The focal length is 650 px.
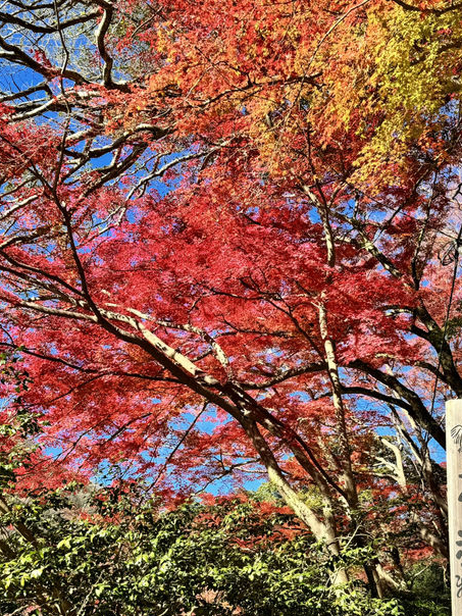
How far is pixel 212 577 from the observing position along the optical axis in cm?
520

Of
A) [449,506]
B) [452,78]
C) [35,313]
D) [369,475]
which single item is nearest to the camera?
[449,506]

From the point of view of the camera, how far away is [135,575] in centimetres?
540

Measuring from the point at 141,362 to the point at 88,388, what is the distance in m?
0.71

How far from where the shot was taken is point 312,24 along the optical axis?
741 cm

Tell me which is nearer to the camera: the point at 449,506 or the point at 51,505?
the point at 449,506

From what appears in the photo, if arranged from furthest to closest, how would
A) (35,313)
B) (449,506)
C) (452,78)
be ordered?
(35,313) → (452,78) → (449,506)

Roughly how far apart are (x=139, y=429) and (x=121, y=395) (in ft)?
2.16

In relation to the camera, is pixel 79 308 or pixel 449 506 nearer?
pixel 449 506

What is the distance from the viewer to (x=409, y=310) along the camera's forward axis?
8733mm

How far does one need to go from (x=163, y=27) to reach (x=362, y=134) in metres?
3.20

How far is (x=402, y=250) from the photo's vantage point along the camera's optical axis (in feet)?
32.3

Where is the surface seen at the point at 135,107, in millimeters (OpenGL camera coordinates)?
(-1241, 2603, -8644)

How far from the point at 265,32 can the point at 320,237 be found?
2687mm

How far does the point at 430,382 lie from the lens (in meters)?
13.8

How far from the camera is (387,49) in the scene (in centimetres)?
584

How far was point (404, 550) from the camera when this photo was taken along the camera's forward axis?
15675 millimetres

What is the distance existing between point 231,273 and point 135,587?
12.3 feet

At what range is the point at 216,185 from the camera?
9312 millimetres

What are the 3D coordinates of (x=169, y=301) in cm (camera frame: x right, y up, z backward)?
(-76, 8, -815)

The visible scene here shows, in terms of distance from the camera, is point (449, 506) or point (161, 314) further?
point (161, 314)

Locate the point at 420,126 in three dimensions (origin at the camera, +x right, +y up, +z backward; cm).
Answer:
(200, 190, -682)

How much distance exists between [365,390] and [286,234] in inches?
102
